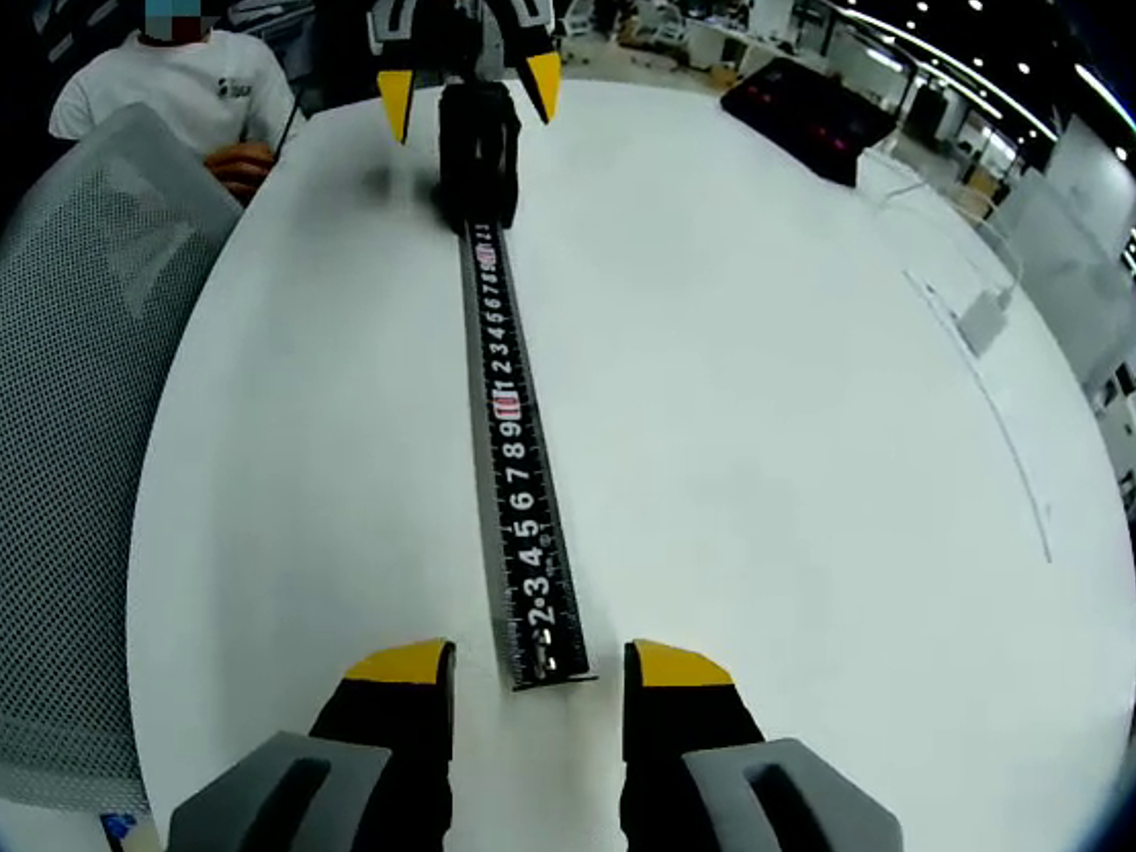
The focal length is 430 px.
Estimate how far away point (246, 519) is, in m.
0.150
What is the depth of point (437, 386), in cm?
18.4
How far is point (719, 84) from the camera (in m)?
2.733
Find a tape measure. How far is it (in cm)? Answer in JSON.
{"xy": [537, 613], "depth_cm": 12.8}
